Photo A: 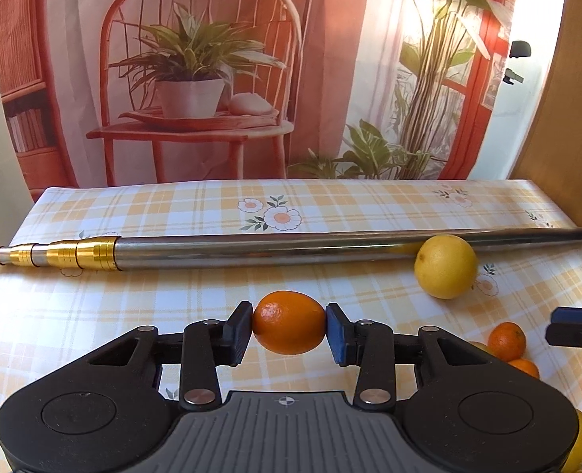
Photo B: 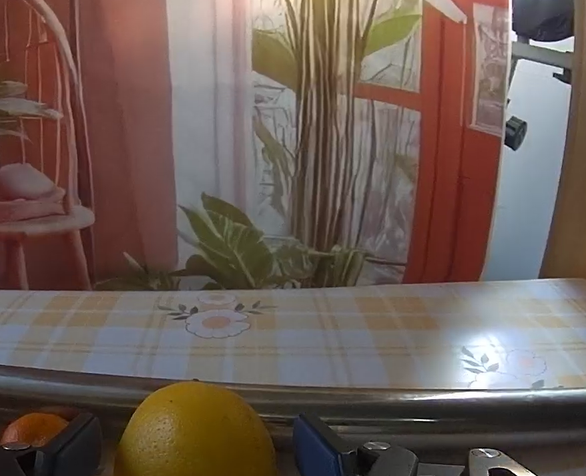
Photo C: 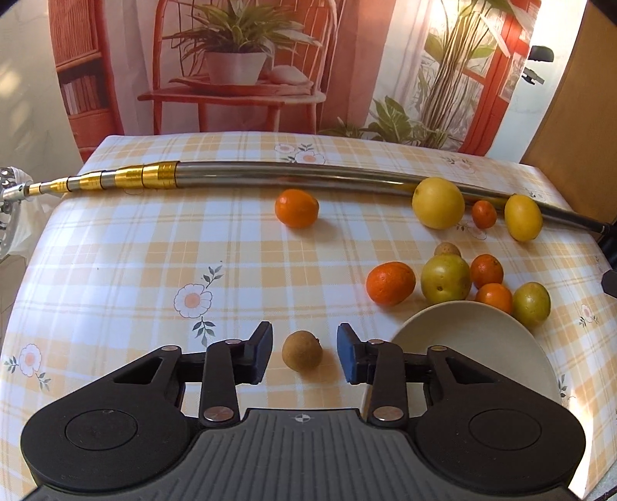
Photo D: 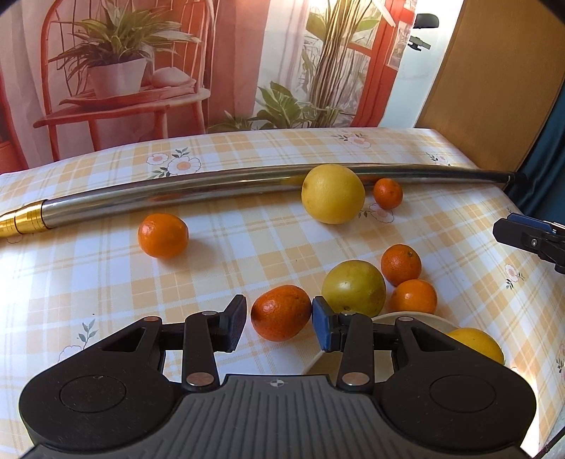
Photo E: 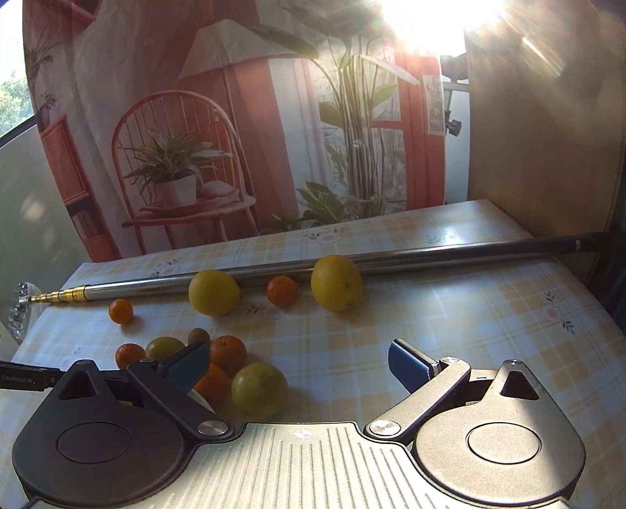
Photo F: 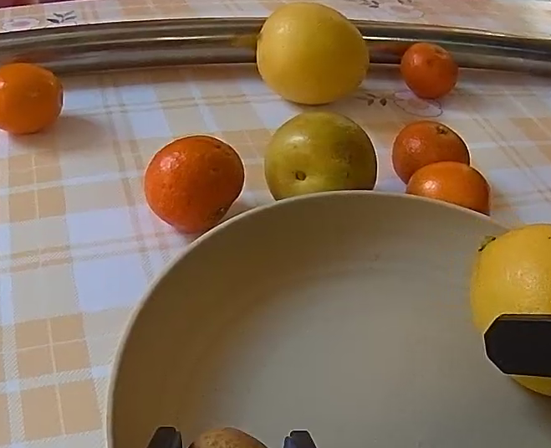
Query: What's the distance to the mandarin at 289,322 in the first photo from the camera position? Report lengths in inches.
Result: 5.0 inches.
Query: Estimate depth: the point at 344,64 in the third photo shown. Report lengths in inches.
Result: 21.3 inches.
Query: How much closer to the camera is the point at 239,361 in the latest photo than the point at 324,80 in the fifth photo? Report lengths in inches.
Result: 13.5 inches.
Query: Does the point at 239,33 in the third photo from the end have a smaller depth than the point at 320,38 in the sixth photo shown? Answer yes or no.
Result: No.
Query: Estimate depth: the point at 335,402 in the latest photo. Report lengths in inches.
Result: 7.7 inches.
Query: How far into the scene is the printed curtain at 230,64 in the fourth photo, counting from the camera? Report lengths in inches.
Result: 19.4 inches.
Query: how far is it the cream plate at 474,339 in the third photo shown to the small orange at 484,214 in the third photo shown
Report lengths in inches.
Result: 6.6 inches.
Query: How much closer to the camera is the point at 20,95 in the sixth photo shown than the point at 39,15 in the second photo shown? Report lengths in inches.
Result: 8.7 inches.
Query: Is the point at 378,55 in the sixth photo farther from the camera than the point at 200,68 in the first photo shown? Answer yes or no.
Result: No.
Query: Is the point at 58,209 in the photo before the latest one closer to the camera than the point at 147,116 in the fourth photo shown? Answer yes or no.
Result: No.
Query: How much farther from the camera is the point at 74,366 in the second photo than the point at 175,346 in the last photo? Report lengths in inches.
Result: 2.1 inches.
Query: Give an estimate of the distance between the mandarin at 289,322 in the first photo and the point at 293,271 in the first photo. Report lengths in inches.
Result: 4.9 inches.
